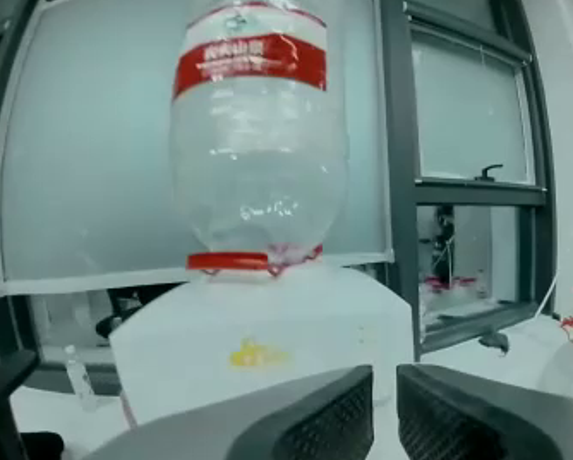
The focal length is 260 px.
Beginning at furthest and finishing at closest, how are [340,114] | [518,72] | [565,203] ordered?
[518,72] → [565,203] → [340,114]

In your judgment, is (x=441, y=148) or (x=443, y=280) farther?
(x=443, y=280)

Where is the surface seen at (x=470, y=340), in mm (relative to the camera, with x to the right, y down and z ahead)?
(745, 479, 839)

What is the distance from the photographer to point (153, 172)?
2.856 feet

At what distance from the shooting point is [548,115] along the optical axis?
797 millimetres

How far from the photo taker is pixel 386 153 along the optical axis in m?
0.851

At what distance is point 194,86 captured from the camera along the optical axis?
26.7 centimetres

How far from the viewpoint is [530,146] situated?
2.892 feet

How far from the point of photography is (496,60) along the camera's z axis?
891mm

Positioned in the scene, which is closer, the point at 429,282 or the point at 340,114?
the point at 340,114

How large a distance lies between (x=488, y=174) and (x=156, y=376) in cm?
124.5

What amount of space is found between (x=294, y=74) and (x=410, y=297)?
2.634 ft

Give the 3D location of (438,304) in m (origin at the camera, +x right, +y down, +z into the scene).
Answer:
(0.777, 0.402, 1.160)

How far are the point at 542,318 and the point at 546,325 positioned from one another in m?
0.087

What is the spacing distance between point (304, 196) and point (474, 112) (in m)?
1.107

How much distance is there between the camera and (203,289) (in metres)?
0.284

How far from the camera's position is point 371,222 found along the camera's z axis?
89.9 cm

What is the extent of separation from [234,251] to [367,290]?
0.474 ft

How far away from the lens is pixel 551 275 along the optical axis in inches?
32.45

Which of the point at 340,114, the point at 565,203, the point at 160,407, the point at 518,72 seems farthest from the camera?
the point at 518,72

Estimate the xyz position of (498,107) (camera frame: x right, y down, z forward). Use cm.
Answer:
(95.9, -62.6, 89.5)

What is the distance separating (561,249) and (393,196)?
956 mm
